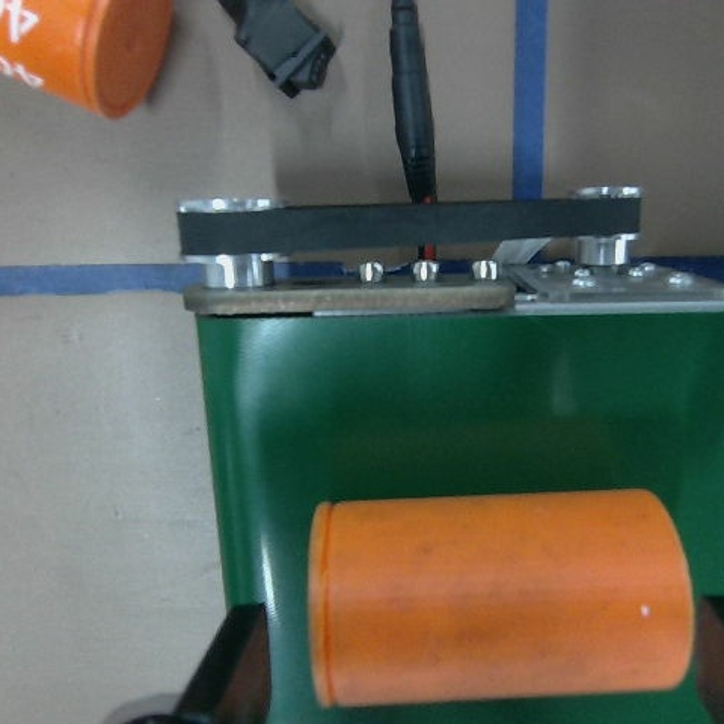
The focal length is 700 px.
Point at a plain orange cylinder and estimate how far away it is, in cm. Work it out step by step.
Location: (536, 595)
Edges: (309, 605), (690, 588)
Span in pixels = √((690 − 309)² + (605 − 588)²) = 381 px
Physical span ≈ 8.4 cm
Distance from the camera = focal length × physical span / span in pixels = 700 × 8.4 / 381 = 15.4 cm
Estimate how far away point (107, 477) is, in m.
0.255
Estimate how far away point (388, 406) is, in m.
0.175
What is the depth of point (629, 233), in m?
0.195
